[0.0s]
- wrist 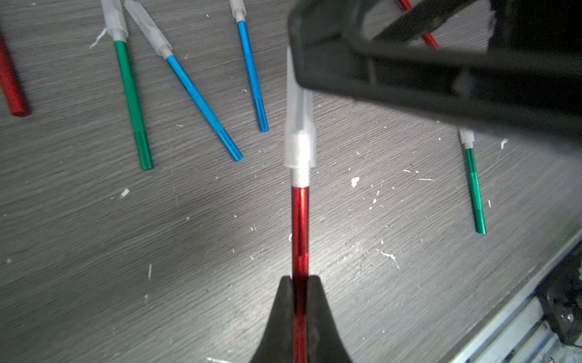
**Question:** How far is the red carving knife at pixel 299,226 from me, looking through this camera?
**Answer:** around 8.0 centimetres

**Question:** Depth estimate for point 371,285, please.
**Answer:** around 19.5 centimetres

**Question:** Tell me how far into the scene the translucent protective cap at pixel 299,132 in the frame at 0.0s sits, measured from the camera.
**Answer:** around 7.5 centimetres

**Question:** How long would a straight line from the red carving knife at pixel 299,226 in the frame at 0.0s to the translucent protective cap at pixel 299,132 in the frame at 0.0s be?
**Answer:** around 3.4 centimetres

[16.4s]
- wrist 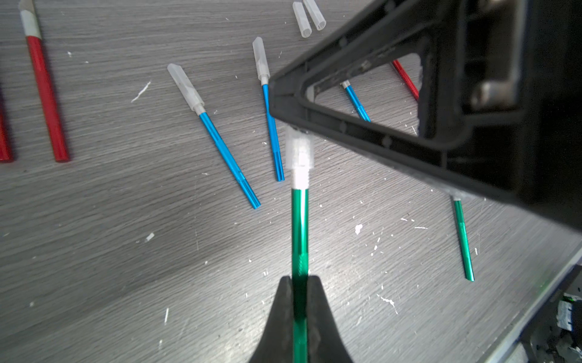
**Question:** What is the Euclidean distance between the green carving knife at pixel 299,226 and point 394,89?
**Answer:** around 26.8 centimetres

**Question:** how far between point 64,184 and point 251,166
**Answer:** around 13.6 centimetres

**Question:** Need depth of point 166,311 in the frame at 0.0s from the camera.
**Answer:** around 14.8 centimetres

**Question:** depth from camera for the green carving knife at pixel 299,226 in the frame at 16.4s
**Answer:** around 8.3 centimetres

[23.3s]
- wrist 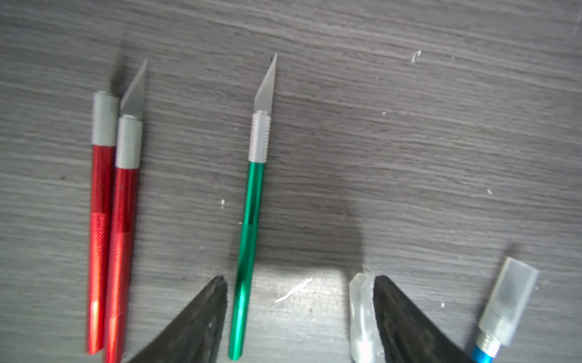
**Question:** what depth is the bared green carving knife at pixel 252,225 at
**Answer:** around 9.5 centimetres

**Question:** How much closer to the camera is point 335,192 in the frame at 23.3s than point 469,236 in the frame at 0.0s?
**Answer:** 13.5 centimetres

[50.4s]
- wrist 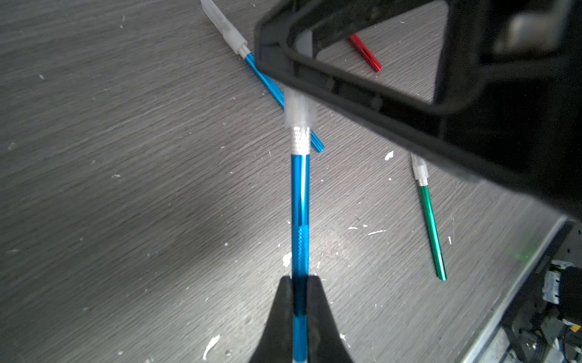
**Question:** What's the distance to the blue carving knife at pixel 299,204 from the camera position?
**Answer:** around 7.5 centimetres

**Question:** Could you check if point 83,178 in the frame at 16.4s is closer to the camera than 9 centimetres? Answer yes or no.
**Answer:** no

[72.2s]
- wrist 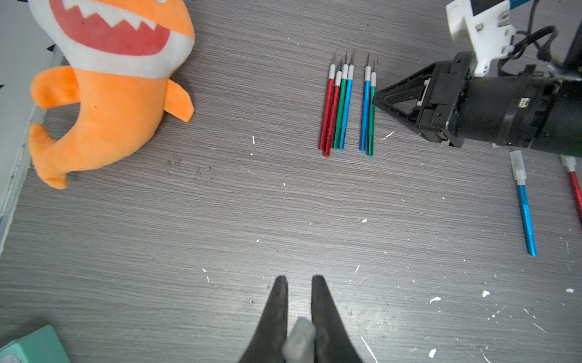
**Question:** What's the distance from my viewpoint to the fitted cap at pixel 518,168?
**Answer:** around 29.6 centimetres

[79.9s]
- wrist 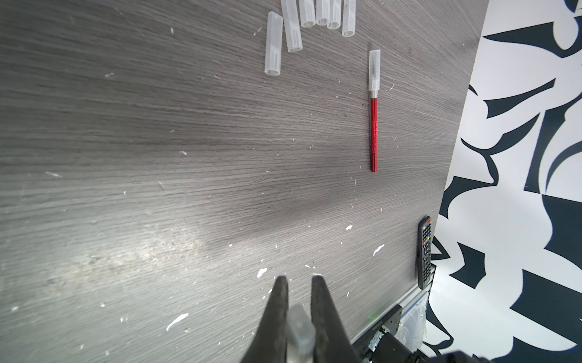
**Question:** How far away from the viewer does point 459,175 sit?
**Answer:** around 53.9 centimetres

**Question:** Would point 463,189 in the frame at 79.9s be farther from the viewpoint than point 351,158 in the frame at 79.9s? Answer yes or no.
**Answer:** yes

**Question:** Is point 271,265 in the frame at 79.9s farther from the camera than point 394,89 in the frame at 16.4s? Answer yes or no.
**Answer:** no

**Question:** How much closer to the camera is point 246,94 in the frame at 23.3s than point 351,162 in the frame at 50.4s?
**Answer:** 9.9 centimetres

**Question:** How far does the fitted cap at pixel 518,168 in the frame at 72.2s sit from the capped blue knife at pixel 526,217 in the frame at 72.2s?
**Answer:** around 6.7 centimetres

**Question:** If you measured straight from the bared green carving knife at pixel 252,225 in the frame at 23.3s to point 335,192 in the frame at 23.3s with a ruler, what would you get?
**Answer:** around 4.2 centimetres

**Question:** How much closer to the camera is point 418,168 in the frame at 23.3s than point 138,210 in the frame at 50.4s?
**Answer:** 3.3 centimetres

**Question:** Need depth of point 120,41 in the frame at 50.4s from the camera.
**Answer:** around 13.9 centimetres

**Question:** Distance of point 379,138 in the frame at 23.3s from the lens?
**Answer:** around 9.7 centimetres

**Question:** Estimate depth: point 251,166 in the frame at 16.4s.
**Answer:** around 19.5 centimetres

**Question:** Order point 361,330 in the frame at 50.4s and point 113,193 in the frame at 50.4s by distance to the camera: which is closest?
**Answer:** point 113,193 in the frame at 50.4s

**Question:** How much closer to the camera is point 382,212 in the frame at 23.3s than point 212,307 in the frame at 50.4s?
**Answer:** 4.1 centimetres

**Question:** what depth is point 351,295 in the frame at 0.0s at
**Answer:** around 18.8 centimetres

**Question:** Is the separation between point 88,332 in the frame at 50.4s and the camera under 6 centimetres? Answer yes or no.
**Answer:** no

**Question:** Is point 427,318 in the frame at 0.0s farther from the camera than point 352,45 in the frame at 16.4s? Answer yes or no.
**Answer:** yes

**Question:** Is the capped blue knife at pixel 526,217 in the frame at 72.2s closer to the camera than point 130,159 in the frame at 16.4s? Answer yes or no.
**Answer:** no

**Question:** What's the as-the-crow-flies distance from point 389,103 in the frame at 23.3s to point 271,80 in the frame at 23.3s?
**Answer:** around 5.6 centimetres

